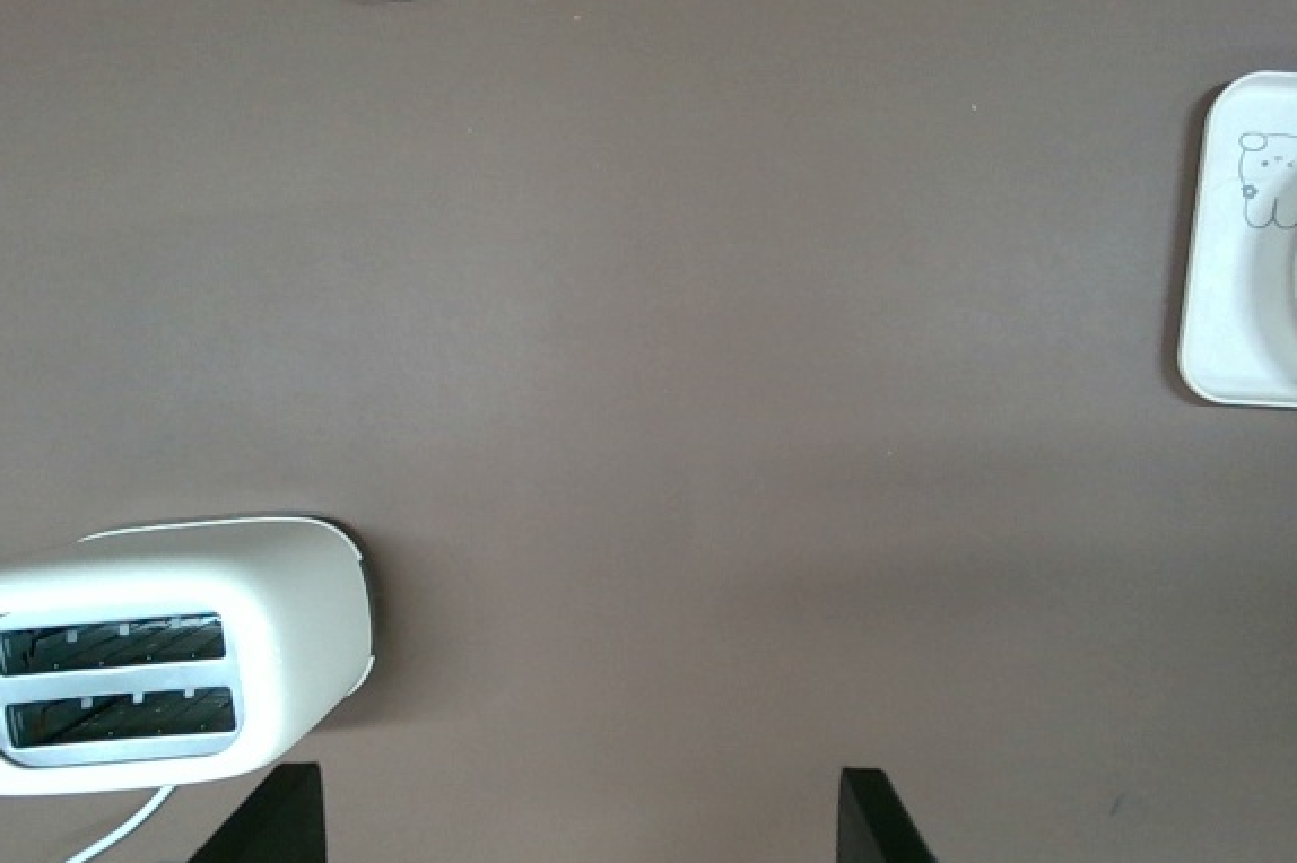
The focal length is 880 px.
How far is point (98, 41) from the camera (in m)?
0.591
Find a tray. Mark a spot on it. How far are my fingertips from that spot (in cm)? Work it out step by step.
Where the fingertips would meet: pixel (580, 819), depth ≈ 16.4 cm
Tray: pixel (1277, 127), depth ≈ 58.5 cm
Forward = object depth - fingertip depth = 58.5 - 16.4 = 42.1 cm
Right of the fingertips ≈ 44.3 cm
Down from the fingertips ≈ -30.5 cm
Straight-line distance = √(forward² + right² + down²) = √(42.1² + 44.3² + (-30.5)²) = 68.3 cm
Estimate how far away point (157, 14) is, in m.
0.589
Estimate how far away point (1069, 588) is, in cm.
62.7
